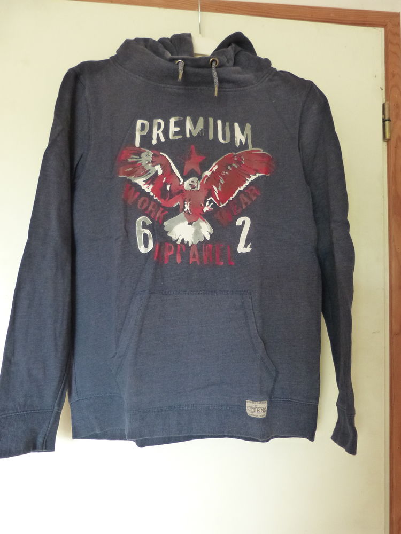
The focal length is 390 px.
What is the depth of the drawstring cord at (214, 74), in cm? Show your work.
Edge pixels: (177, 78), (218, 78)
Actual size ≈ 7.6 cm
Apparent size = 218 - 177 = 41 px
Depth = focal length * actual size / apparent size = 390 * 7.6 / 41 = 72.3 cm
